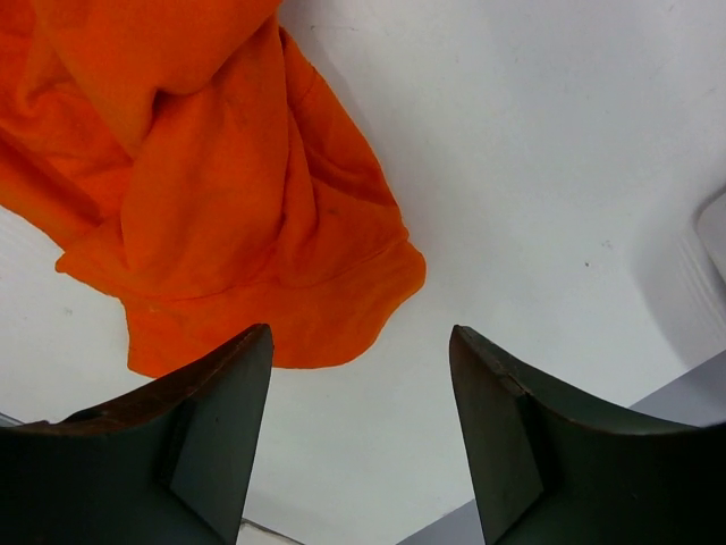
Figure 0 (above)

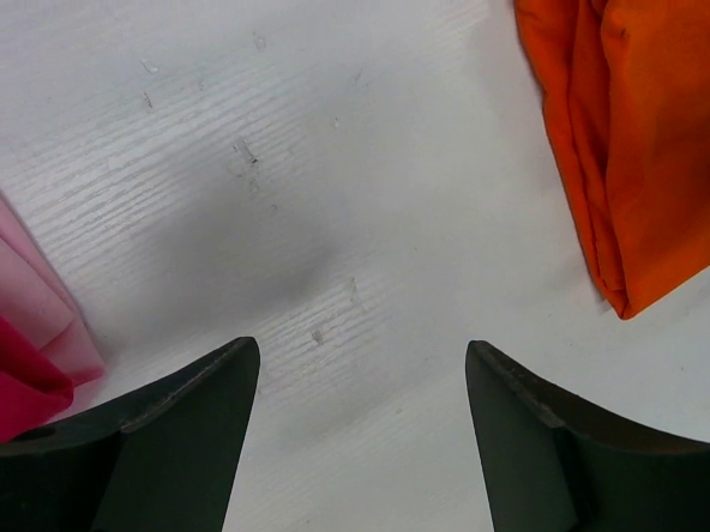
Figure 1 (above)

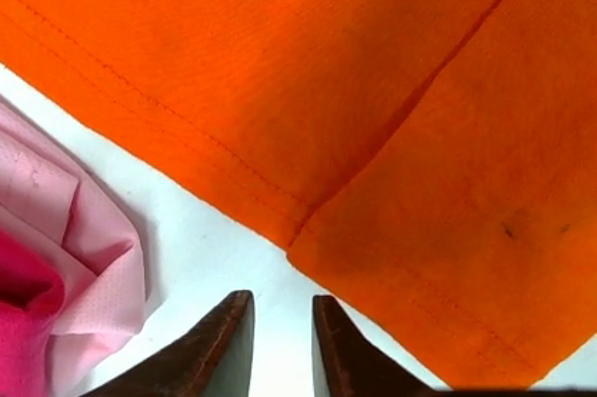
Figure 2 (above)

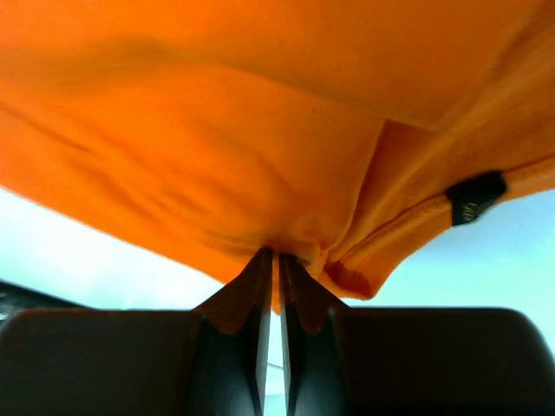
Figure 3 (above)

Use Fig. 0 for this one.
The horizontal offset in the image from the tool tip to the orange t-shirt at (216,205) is 6 cm to the left.
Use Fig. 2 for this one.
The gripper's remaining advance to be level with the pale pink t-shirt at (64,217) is 4 cm.
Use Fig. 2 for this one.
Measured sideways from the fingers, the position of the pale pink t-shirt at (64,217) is 7 cm to the left.
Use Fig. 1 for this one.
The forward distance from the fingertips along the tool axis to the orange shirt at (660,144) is 13 cm.
